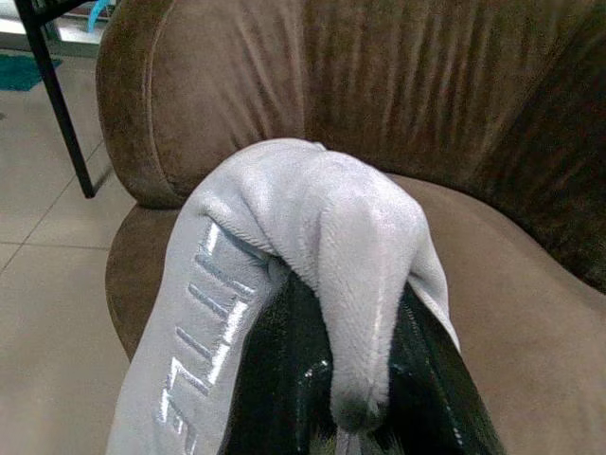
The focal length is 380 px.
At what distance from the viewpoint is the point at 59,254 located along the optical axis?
0.95 meters

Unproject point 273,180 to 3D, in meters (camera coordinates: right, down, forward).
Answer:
(-0.008, -0.012, 0.098)

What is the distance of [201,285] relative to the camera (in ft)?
0.35

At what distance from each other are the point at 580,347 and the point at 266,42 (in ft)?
1.90

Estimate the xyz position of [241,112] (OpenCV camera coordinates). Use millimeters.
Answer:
(-93, -171, 578)

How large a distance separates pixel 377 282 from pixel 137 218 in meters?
0.57

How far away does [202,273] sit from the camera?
0.11m

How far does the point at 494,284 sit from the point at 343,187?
0.50 m

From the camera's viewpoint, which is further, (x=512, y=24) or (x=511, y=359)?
(x=512, y=24)

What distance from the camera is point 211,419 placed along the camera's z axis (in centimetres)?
9.5

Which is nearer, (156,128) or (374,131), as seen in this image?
(156,128)

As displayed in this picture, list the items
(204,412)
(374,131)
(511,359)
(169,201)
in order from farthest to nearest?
(374,131), (169,201), (511,359), (204,412)

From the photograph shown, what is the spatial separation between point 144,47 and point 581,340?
638 mm

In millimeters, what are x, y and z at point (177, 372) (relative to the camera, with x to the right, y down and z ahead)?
(-35, 40, 105)

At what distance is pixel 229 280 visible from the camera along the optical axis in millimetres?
103

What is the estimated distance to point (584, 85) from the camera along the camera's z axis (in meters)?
0.54

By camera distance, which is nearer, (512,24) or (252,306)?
(252,306)

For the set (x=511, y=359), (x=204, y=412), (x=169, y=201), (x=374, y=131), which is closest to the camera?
(x=204, y=412)

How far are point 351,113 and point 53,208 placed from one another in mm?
899

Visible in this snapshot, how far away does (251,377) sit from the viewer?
61 mm

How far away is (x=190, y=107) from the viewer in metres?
0.51

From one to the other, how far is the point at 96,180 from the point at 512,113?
3.679 ft

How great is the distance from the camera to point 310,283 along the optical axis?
0.07m
